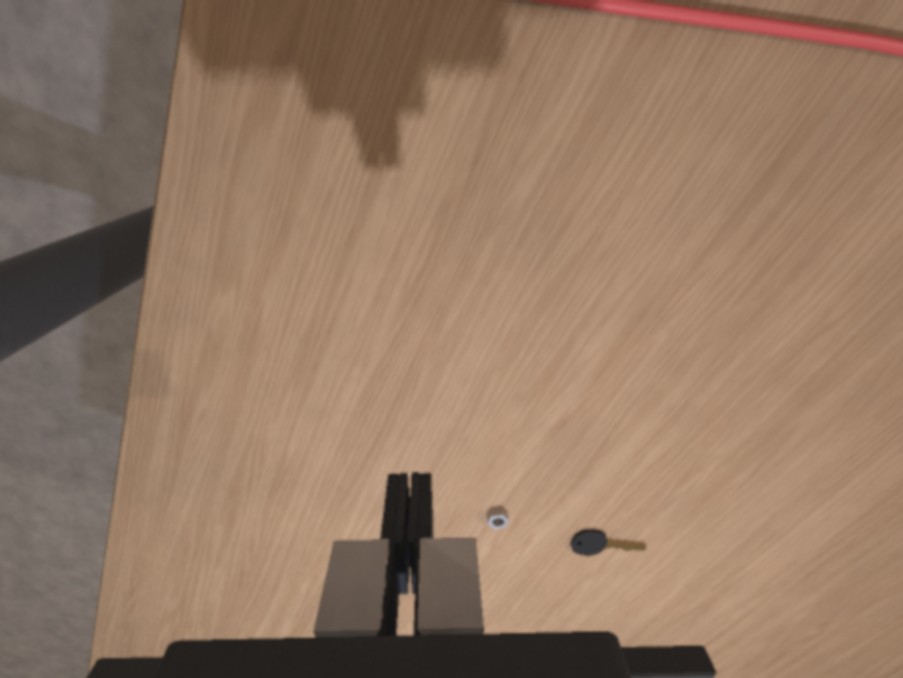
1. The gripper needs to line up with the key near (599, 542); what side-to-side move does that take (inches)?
Probably 4.9 in to the right.
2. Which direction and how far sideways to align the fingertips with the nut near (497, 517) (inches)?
Close to 1.9 in to the right.
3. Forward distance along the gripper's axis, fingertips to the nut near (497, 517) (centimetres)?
11.4 cm or so.
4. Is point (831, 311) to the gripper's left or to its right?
For point (831, 311), it's right.
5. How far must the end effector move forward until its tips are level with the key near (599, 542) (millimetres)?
About 116 mm along the axis.
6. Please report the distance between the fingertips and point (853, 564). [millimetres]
Roughly 397 mm.
